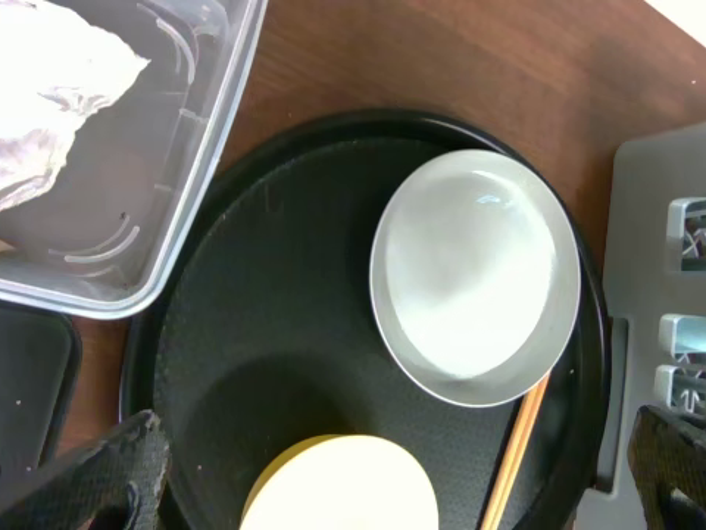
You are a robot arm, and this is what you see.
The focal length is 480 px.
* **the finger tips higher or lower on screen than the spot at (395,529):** higher
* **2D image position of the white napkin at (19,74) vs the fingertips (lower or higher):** higher
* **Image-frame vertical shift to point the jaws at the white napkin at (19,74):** up
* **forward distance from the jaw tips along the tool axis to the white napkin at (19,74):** 16.7 centimeters
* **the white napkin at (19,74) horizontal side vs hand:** left
